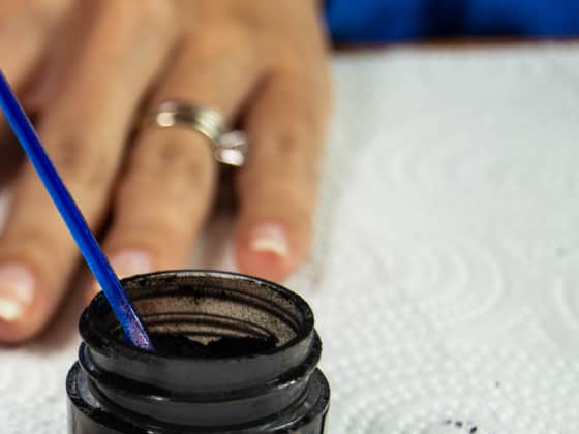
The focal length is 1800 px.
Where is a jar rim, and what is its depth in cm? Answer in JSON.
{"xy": [172, 284], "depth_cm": 24.5}
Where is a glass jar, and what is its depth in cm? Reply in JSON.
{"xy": [199, 426], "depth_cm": 22.8}
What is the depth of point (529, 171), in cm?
36.4
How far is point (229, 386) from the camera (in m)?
0.225
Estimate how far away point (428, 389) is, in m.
0.284
